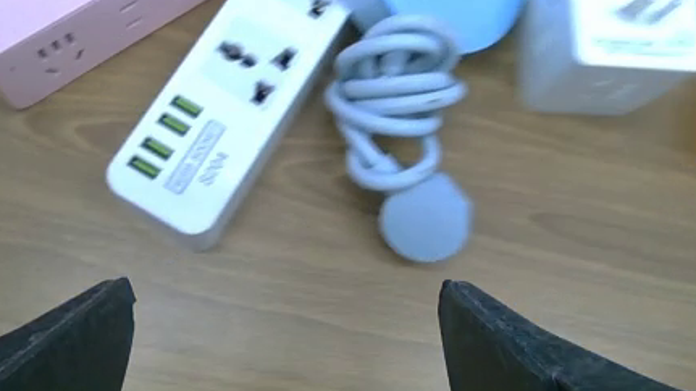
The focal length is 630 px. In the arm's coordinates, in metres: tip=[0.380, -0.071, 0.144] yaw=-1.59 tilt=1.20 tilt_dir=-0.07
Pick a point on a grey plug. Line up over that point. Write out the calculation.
Grey plug: pixel (422, 218)
Going straight down, the gripper lands at: (263, 351)
Error right in the image ≈ 0.063 m
Error up in the image ≈ 0.051 m
Image right, in the arm's axes = (cos(yaw), sin(yaw)) = (cos(-1.59), sin(-1.59)) = (-0.019, -1.000)
Image up, in the arm's axes = (-sin(yaw), cos(yaw)) = (1.000, -0.019)
Move = error right * image right + error up * image up = 0.063 * (-0.019, -1.000) + 0.051 * (1.000, -0.019) = (0.050, -0.064) m
New position = tip + move = (0.380, -0.071) + (0.050, -0.064) = (0.430, -0.135) m
Distance to move = sqrt(0.050^2 + (-0.064)^2) = 0.081 m
Lined up already (within 0.02 m)? 0.081 >= 0.02, so no
